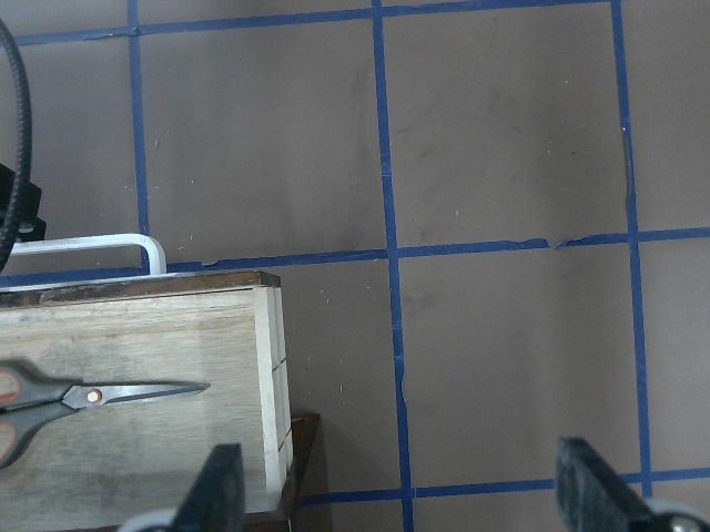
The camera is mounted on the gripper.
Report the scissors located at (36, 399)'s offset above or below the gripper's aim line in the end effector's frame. down 4.3 cm
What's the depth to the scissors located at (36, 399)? 32.4 cm
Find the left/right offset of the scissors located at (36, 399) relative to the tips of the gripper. left 21.6 cm
